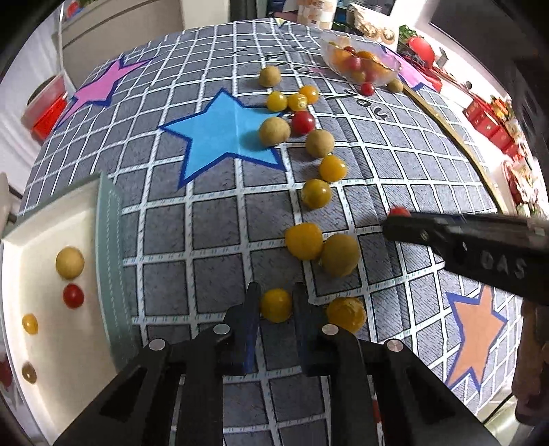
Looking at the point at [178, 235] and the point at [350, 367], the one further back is the point at [178, 235].
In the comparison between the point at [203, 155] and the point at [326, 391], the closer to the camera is the point at [326, 391].
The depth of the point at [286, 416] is 10.3 centimeters.
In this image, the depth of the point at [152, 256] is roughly 13.1 centimeters.
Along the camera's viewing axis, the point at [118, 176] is 14.9 centimeters out.
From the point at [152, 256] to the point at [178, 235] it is 2.4 centimeters.
